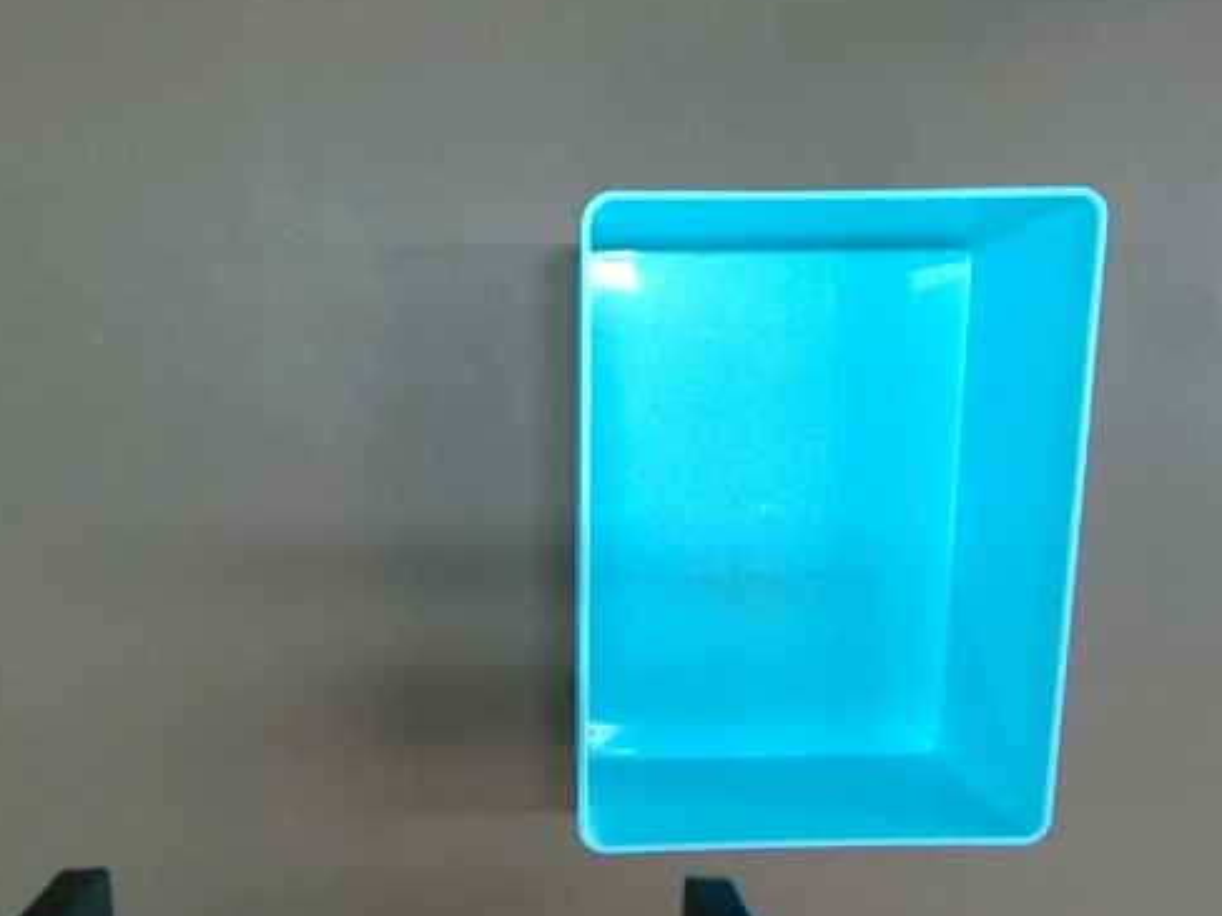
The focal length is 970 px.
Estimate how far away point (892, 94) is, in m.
0.52
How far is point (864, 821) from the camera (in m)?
0.49
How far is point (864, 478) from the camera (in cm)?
55.4
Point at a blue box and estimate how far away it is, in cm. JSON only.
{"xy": [834, 382], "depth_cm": 54.6}
